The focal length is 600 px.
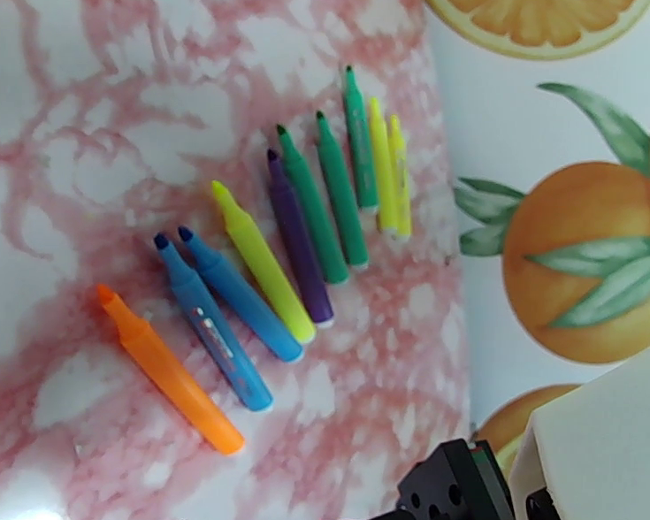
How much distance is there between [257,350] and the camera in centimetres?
34.2

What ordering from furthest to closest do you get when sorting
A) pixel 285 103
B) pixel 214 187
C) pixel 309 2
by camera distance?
pixel 309 2 > pixel 285 103 > pixel 214 187

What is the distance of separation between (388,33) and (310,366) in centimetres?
38.3

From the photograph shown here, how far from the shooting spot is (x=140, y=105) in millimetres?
267

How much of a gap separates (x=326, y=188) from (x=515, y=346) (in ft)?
1.556

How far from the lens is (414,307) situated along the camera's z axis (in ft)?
1.948

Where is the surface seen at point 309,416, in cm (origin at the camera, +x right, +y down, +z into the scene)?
(-0.9, 10.4, 39.2)

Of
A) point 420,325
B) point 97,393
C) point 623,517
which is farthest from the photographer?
point 420,325

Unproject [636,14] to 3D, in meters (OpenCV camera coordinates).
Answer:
(0.423, -0.317, 0.656)

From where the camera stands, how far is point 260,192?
1.170 ft

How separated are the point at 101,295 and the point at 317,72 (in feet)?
0.895

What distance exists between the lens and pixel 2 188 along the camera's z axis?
0.198m

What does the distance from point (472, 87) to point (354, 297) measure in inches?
17.33

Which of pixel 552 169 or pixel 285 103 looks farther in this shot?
pixel 552 169

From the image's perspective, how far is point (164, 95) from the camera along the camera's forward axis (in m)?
0.284

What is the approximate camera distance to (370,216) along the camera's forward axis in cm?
50.2

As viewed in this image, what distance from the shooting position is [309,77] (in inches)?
16.69

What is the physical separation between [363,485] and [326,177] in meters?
0.247

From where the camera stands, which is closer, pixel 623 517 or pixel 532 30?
pixel 623 517

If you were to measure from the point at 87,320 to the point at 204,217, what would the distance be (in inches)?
3.75

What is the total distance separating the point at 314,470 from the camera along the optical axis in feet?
1.288

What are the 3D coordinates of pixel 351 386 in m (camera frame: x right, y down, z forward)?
(0.021, 0.096, 0.450)

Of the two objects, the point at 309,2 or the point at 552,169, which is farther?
the point at 552,169
